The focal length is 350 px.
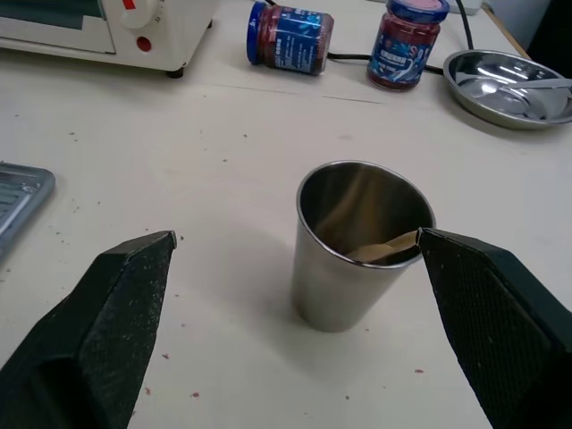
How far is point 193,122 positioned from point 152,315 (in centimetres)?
26.9

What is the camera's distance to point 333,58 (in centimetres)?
41.9

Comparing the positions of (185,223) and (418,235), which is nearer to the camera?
(418,235)

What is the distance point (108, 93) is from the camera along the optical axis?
34.0cm

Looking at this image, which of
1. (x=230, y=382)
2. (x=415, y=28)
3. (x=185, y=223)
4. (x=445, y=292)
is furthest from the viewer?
(x=415, y=28)

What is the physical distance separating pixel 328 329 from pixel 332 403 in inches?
1.53

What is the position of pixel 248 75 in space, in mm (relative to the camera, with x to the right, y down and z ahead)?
(-36, -151, 382)

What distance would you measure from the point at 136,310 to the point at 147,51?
30.5 cm

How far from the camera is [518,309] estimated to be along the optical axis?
6.3cm

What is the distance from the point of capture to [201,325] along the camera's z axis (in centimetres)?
20.8

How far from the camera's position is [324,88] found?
0.38 m

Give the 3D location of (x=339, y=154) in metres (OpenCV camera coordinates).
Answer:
(0.052, -0.054, 0.316)

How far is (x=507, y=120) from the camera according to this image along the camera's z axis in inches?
13.91

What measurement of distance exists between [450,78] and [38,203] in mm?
405

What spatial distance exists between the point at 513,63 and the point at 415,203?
37.6 cm

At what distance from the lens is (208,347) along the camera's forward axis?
0.20 meters

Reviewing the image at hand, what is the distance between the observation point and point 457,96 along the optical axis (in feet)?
1.25

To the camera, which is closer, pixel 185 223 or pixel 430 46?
pixel 185 223

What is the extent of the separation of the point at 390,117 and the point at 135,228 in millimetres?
264

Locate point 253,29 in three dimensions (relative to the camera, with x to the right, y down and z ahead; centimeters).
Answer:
(-2.9, -18.8, 35.8)

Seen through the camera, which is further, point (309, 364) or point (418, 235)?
point (309, 364)

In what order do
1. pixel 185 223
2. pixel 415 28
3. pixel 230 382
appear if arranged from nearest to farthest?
pixel 230 382
pixel 185 223
pixel 415 28

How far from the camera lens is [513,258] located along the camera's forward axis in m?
0.07
